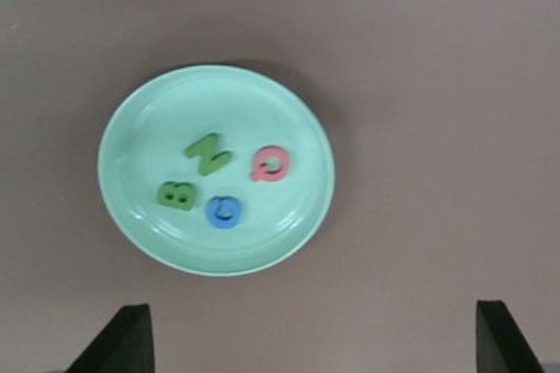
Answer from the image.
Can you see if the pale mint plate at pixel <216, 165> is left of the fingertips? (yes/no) Yes
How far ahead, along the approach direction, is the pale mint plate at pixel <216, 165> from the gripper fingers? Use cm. 32.0 centimeters
